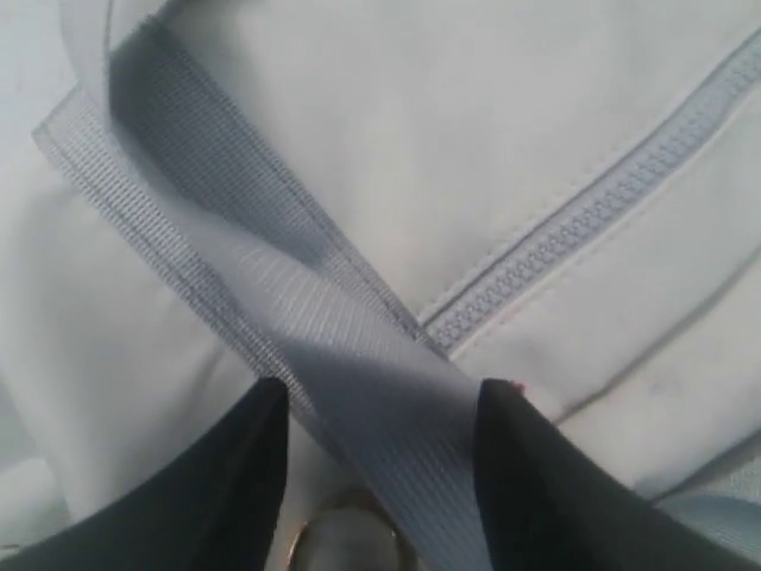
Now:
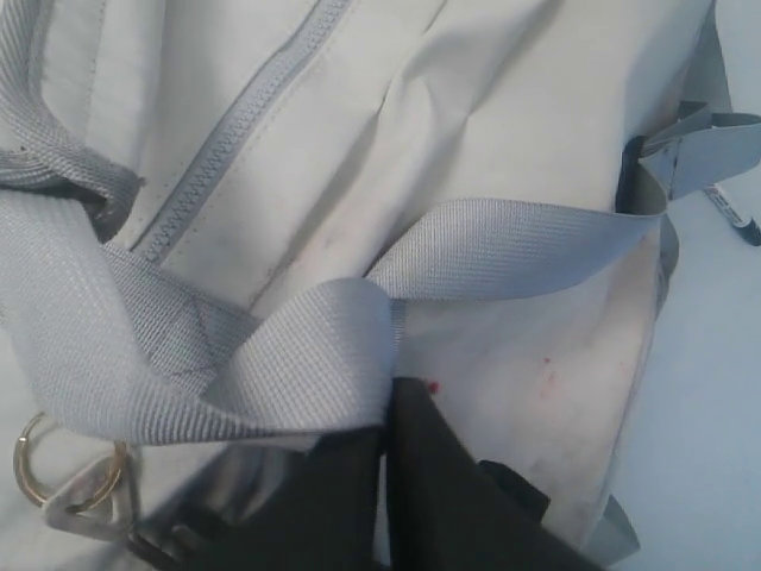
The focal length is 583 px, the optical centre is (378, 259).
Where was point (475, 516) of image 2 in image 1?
on the gripper
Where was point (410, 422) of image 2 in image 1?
on the gripper
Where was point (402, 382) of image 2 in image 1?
on the gripper
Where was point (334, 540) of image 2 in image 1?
on the gripper
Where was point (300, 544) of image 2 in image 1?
on the gripper
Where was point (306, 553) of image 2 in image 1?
on the gripper
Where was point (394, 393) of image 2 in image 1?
on the gripper
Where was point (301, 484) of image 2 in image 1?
on the gripper
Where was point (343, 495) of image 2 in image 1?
on the gripper
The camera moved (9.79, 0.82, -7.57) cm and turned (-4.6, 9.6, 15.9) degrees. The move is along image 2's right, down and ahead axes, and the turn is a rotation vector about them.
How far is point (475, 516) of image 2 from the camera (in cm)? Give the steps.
Match in image 1: it moves with the camera, so can't triangulate
Estimated depth ≈ 7.1 cm
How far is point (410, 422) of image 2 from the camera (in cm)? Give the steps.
Match in image 1: it moves with the camera, so can't triangulate
Estimated depth ≈ 9.6 cm
